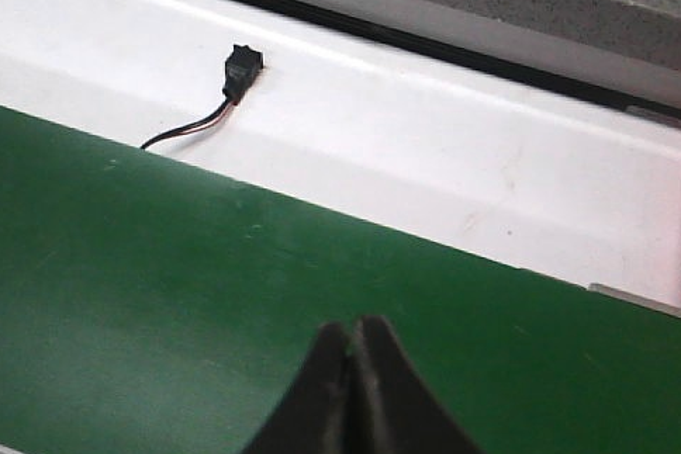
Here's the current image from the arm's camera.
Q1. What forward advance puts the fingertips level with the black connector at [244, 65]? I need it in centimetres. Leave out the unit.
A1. 35.6

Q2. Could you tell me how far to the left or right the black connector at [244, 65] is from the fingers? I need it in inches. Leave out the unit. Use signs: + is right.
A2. -2.7

